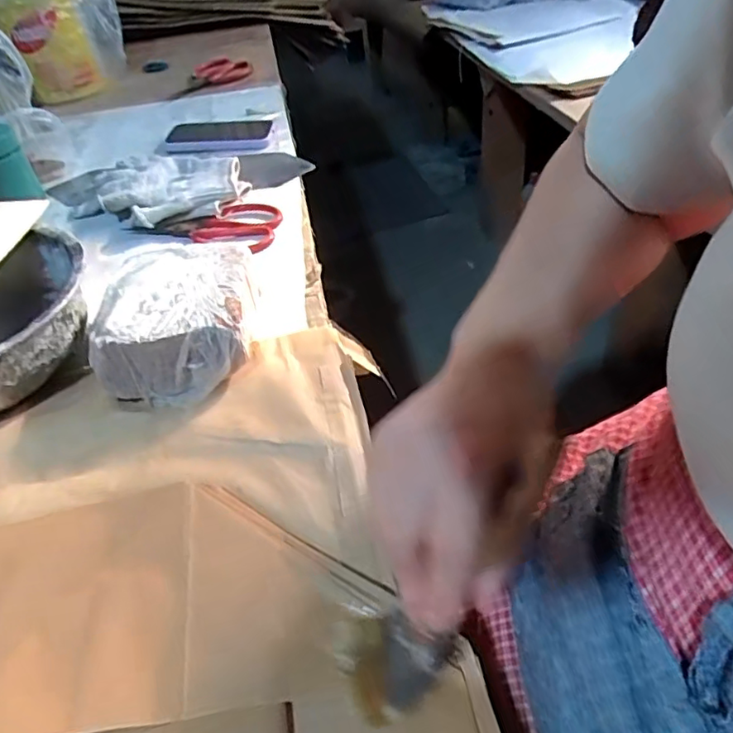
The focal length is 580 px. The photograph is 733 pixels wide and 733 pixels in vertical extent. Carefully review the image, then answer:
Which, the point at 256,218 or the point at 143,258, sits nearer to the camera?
the point at 143,258

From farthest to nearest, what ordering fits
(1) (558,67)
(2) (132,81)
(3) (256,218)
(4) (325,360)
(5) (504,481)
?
(1) (558,67)
(2) (132,81)
(3) (256,218)
(4) (325,360)
(5) (504,481)

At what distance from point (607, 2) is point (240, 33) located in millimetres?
975

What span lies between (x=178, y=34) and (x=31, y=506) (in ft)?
4.060

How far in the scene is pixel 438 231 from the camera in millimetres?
1888

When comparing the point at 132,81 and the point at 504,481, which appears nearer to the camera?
the point at 504,481

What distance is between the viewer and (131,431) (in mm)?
438

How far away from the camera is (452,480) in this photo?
0.226 meters

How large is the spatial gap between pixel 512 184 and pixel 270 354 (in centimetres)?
136.3

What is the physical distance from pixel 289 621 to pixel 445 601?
4.14 inches

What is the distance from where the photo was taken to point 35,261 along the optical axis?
54.5cm

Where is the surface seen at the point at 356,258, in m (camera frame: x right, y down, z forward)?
(-0.033, -0.341, 1.821)

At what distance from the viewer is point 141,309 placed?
0.447 m

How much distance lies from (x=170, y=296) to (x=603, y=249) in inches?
12.58

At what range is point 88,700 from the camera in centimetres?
27.0

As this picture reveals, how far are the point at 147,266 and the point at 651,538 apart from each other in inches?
16.96

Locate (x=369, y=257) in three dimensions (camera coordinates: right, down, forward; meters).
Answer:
(0.009, -0.345, 1.832)

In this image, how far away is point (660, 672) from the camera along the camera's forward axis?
0.784 feet

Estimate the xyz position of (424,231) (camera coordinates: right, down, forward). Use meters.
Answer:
(0.191, -0.444, 1.894)

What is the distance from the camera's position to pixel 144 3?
4.375 ft

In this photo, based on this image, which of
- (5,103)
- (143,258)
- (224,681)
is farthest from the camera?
(5,103)

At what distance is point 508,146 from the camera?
5.171 ft

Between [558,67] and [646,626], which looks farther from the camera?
[558,67]
